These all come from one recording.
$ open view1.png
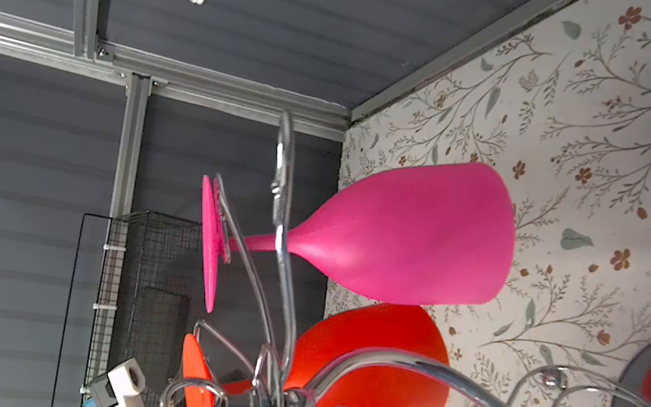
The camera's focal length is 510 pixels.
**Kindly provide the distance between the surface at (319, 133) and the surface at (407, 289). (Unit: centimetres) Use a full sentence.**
In the real scene, the surface at (319, 133) and the surface at (407, 289) are separated by 70 cm, point to point.

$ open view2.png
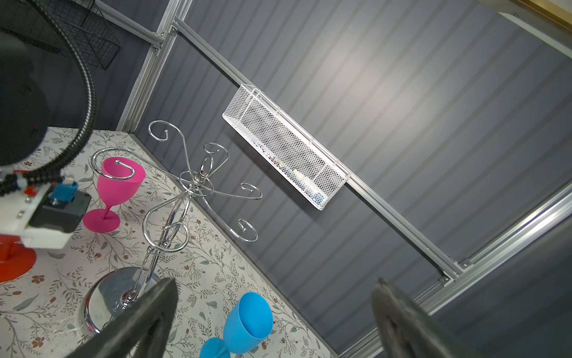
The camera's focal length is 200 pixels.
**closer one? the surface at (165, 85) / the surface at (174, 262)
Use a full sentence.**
Between the surface at (165, 85) and the surface at (174, 262), the one more in the foreground is the surface at (174, 262).

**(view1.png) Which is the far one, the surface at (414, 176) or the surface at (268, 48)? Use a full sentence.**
Seen from the camera, of the surface at (414, 176) and the surface at (268, 48) the further one is the surface at (268, 48).

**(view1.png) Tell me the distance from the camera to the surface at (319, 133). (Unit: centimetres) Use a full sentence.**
From the look of it, the surface at (319, 133) is 98 cm from the camera.

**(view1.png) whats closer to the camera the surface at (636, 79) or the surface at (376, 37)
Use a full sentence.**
Of the surface at (376, 37) and the surface at (636, 79), the one nearer the lens is the surface at (636, 79).

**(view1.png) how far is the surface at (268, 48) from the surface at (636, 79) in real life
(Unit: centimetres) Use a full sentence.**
The straight-line distance between the surface at (636, 79) and the surface at (268, 48) is 47 cm.

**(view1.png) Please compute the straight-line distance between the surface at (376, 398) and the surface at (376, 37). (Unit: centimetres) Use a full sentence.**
The actual distance between the surface at (376, 398) and the surface at (376, 37) is close to 51 cm.

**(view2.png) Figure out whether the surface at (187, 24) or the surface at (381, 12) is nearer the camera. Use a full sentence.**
Depth-wise, of the surface at (381, 12) and the surface at (187, 24), the nearer is the surface at (381, 12).

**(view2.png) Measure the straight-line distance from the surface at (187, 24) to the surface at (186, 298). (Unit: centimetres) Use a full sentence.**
The surface at (187, 24) and the surface at (186, 298) sit about 86 cm from each other.

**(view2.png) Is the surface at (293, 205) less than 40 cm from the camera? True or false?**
False.

